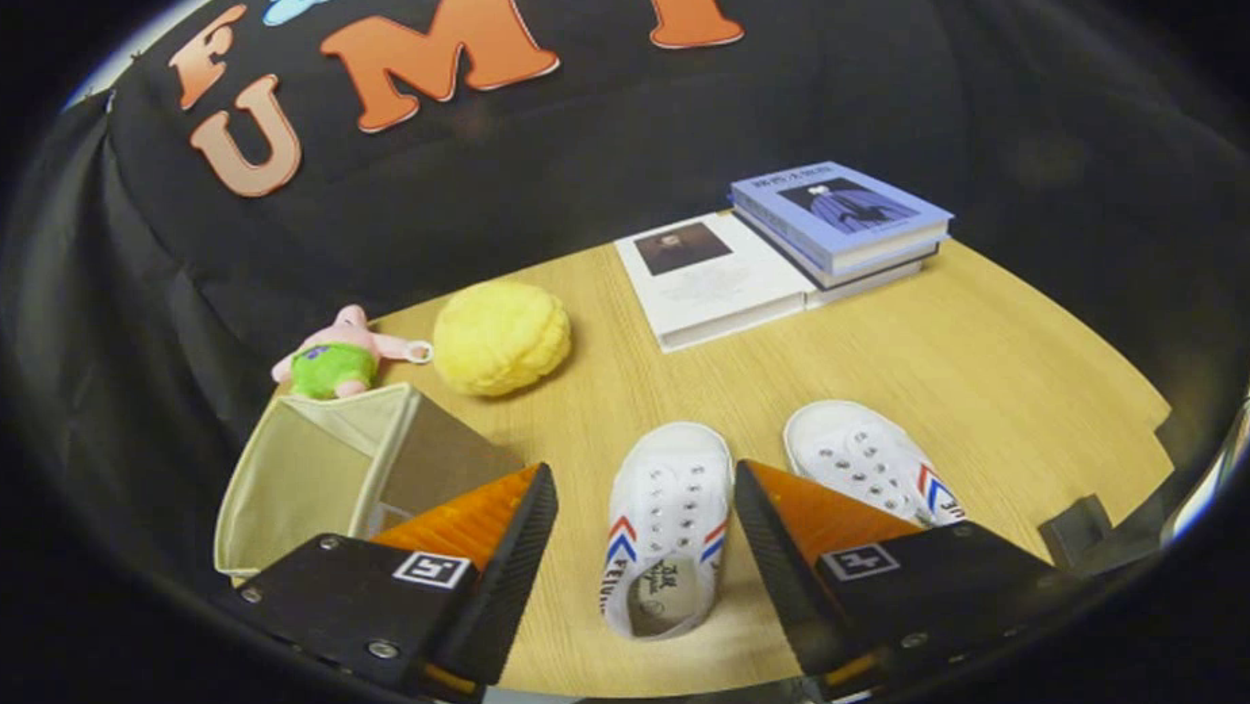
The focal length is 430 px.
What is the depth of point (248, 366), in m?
0.824
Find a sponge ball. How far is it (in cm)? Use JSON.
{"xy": [499, 339], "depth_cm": 39.4}
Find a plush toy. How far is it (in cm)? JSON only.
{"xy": [332, 366], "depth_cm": 48.7}
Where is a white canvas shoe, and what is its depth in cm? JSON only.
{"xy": [854, 451], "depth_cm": 20.0}
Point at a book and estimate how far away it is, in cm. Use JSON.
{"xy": [878, 228], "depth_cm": 34.5}
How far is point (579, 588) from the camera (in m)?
0.226
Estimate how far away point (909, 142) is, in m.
0.603
